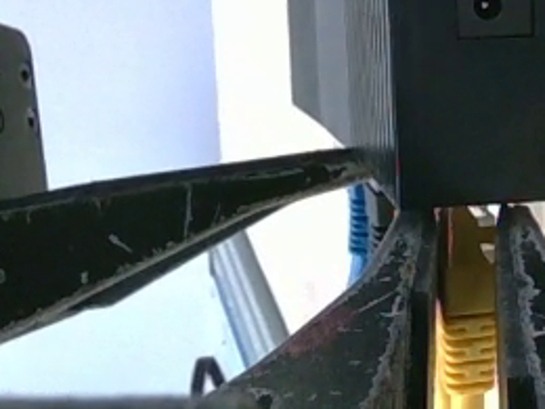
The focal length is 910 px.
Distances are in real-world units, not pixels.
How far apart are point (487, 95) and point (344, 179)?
0.176ft

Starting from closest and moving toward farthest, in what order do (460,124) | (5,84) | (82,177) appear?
(460,124) < (5,84) < (82,177)

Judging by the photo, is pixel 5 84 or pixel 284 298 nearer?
pixel 5 84

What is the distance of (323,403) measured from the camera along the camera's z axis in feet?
0.25

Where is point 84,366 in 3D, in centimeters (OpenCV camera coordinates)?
(-13.6, 12.1, 76.6)

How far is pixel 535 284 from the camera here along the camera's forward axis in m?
0.10

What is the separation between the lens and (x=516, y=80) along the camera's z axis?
121 millimetres

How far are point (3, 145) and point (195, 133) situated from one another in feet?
1.66

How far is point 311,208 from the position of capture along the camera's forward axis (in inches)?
15.66

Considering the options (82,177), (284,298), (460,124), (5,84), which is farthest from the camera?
(82,177)

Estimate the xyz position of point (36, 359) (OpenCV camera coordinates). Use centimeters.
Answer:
(-16.7, 11.2, 75.2)

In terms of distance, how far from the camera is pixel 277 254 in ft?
1.61

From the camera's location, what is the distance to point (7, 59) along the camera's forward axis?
0.20 metres

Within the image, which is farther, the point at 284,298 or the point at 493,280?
the point at 284,298

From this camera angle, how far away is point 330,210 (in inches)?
14.57

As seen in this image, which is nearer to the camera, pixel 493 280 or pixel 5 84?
pixel 493 280

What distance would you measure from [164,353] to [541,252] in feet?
2.24

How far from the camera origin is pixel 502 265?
113 millimetres

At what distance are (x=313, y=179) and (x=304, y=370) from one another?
86mm

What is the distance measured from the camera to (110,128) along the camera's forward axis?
2.238 feet

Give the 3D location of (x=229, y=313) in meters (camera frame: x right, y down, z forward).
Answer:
(-0.026, 0.075, 0.675)

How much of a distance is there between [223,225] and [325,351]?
7.2cm

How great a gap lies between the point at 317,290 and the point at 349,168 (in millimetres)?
246
